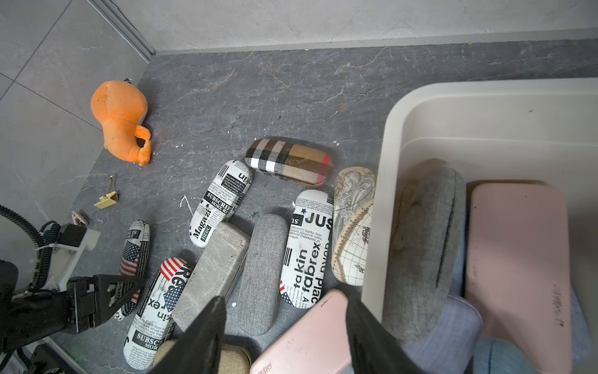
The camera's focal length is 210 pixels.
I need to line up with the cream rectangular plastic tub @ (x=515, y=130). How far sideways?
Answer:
Looks like 191 millimeters to the right.
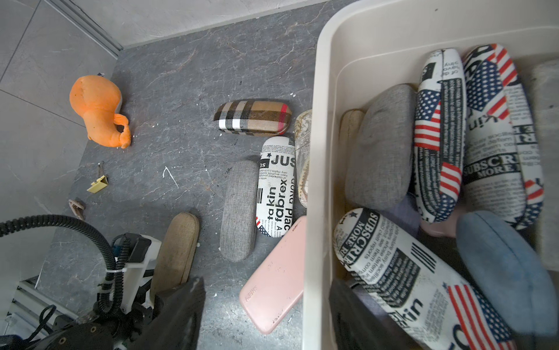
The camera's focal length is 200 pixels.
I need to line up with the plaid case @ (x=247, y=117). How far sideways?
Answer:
Looks like 43 millimeters to the left.
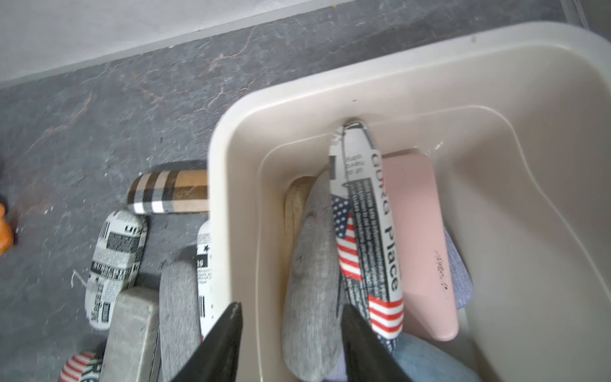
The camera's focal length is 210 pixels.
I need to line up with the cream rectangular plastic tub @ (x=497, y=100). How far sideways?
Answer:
Looks like 141 millimeters to the right.
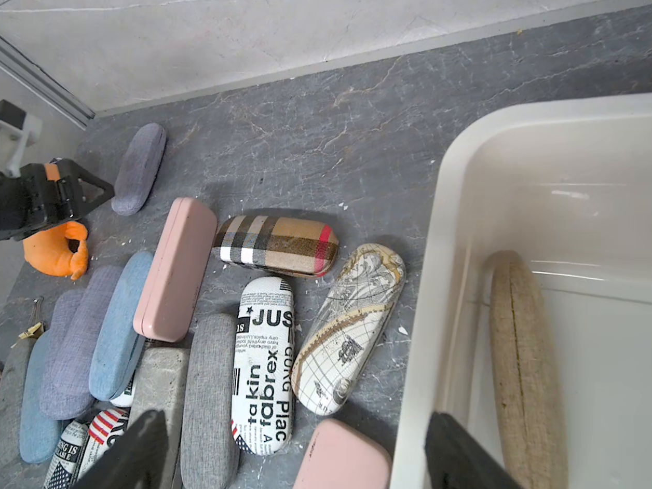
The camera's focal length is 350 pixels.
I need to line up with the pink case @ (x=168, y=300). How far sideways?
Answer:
Looks like 154 millimeters to the left.
